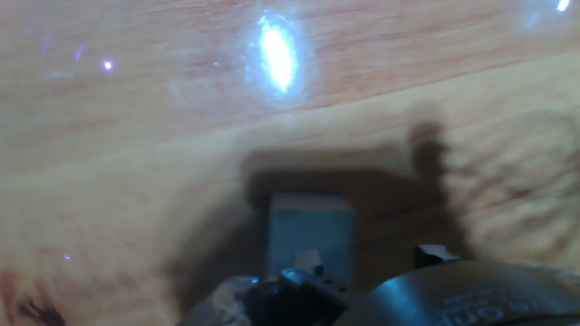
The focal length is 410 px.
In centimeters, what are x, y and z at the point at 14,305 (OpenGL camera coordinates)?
(-19.2, -9.5, -27.8)

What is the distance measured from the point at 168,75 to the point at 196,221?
9.8cm

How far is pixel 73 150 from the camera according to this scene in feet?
0.870

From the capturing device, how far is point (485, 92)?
0.921 feet

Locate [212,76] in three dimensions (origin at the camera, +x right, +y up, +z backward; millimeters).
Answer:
(-54, 58, -265)

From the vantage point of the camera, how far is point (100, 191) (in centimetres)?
27.1

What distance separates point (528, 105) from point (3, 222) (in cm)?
36.1

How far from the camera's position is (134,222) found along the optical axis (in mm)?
276

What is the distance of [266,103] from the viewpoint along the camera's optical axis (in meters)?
0.270

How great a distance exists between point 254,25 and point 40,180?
170 mm

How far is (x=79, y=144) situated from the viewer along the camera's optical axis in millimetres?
265

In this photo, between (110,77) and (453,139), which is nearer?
(110,77)

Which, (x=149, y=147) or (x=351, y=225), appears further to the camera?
(x=149, y=147)

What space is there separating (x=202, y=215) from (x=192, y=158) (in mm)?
40

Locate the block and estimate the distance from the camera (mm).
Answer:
[308, 231], 236 mm

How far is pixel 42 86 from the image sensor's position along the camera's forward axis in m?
0.258

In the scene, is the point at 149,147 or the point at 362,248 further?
the point at 362,248

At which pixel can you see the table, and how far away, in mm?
(136, 136), 267 mm

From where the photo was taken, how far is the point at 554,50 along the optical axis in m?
0.279
